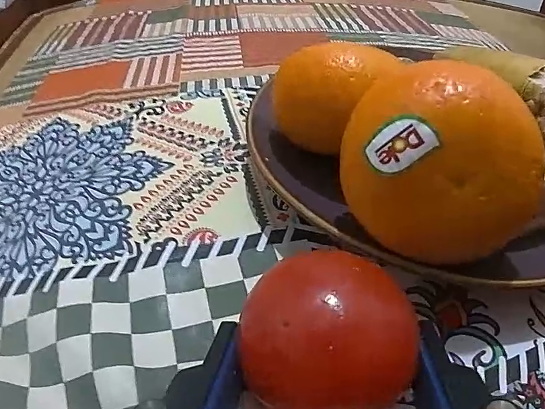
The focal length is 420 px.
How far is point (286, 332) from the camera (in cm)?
9.0
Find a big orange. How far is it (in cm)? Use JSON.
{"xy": [441, 155], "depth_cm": 10.5}
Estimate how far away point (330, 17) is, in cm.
88.1
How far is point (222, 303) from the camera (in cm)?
14.2
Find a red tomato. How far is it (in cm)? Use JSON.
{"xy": [329, 340], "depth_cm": 8.8}
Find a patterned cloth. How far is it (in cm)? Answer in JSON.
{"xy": [71, 258], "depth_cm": 14.6}
